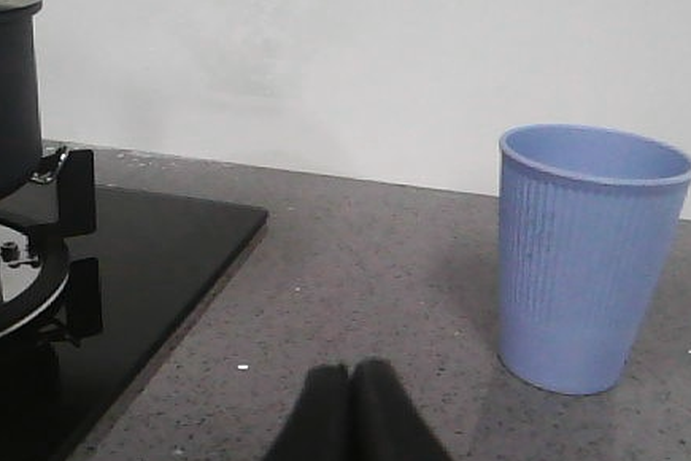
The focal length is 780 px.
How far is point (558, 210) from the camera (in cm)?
31.0
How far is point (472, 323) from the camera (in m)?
0.407
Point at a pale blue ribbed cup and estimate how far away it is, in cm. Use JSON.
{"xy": [591, 194], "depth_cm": 30.1}
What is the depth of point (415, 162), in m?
0.595
